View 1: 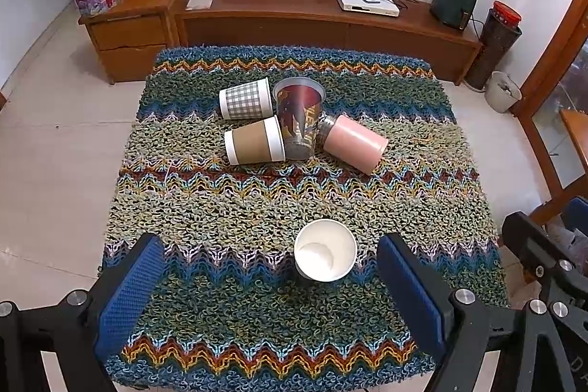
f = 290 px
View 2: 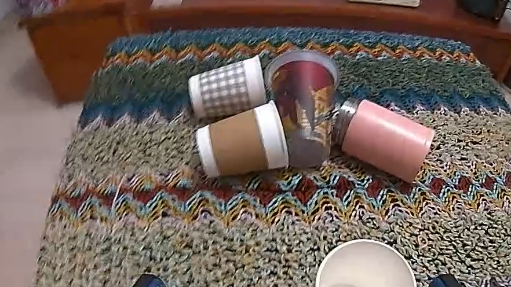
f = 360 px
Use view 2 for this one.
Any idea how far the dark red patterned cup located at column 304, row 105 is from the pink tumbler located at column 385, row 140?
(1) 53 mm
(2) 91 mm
(2) 91 mm
